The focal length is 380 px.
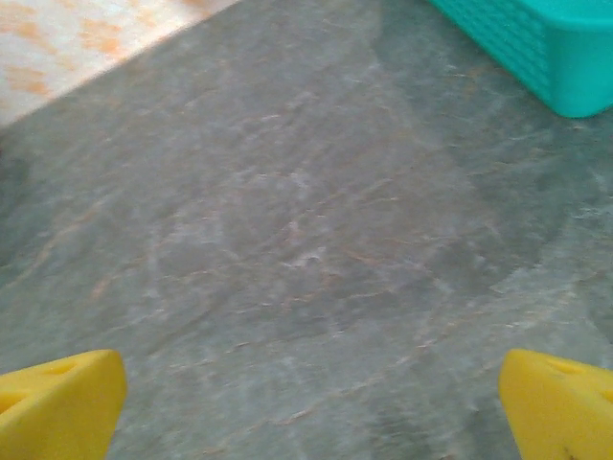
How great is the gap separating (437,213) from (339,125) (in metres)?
0.114

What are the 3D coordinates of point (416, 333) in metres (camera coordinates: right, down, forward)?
(0.060, 0.060, 0.212)

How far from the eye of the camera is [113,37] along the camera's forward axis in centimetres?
49.5

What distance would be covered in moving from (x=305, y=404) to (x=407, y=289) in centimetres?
9.1

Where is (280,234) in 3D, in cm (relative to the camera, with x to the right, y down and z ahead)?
(-2.3, 0.6, 28.0)

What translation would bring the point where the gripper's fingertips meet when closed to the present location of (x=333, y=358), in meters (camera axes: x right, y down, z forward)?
(0.014, 0.044, 0.131)

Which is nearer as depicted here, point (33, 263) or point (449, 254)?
point (449, 254)

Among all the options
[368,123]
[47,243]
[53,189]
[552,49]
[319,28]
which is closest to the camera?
[552,49]

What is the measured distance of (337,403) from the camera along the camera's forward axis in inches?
8.34

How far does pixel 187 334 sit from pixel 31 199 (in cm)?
32.8

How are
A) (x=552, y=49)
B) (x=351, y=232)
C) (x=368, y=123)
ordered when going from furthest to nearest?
1. (x=368, y=123)
2. (x=351, y=232)
3. (x=552, y=49)

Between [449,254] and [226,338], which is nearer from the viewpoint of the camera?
[449,254]

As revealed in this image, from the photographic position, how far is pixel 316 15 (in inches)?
15.01

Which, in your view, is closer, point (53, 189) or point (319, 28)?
point (319, 28)

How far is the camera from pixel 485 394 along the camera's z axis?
0.611ft

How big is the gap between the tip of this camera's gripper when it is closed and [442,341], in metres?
0.135

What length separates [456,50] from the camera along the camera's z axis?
289 mm

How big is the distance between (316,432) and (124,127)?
394 millimetres

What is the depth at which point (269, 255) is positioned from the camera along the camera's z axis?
276mm

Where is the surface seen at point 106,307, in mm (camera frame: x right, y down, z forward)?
(-175, 69, 320)

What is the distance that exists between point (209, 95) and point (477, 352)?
0.347 meters

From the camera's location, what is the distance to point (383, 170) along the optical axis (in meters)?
0.268

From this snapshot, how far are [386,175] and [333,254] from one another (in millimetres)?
68

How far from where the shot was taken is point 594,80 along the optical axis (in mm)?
187

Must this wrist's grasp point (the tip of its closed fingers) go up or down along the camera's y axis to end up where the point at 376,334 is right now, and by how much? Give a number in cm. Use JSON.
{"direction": "down", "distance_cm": 2.8}

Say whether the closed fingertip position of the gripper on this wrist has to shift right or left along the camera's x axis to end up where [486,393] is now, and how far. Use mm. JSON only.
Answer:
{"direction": "right", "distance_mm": 88}

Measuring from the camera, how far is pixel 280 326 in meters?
0.248
